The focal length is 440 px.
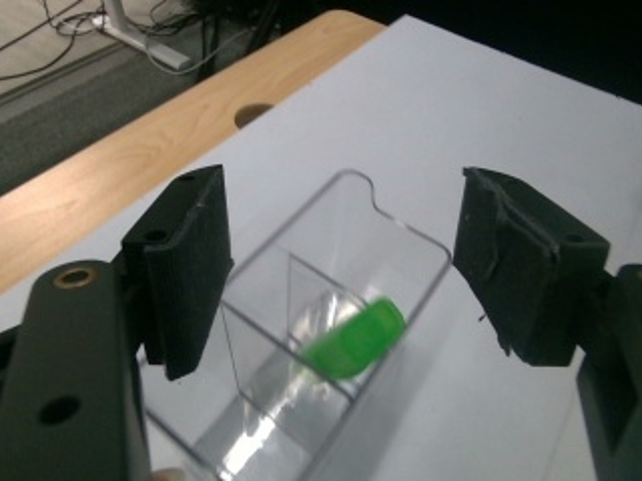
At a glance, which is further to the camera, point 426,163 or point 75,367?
point 426,163

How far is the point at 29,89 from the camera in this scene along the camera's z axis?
1.51 metres

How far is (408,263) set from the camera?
0.666 feet

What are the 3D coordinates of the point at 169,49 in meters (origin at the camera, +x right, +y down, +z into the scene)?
(-0.598, -0.757, 1.703)

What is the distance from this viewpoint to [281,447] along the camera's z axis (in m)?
0.21

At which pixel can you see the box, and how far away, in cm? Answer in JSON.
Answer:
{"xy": [412, 245], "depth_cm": 19.7}

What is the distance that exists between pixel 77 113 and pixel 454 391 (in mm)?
1598

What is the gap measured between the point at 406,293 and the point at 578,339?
129 mm

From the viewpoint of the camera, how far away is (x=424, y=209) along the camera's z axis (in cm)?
32.3

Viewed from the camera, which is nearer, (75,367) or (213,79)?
(75,367)

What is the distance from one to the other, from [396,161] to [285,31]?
1.34 meters

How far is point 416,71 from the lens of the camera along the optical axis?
448 mm

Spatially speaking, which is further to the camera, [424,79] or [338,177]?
[424,79]

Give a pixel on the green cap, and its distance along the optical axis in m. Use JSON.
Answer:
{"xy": [356, 337], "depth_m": 0.138}

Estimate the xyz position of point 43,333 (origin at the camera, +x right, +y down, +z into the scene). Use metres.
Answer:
(-0.041, 0.014, 0.063)

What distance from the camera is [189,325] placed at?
0.277 ft

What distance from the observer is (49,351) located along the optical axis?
0.06 meters

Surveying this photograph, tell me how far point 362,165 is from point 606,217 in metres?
0.19

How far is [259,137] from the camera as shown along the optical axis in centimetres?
36.2
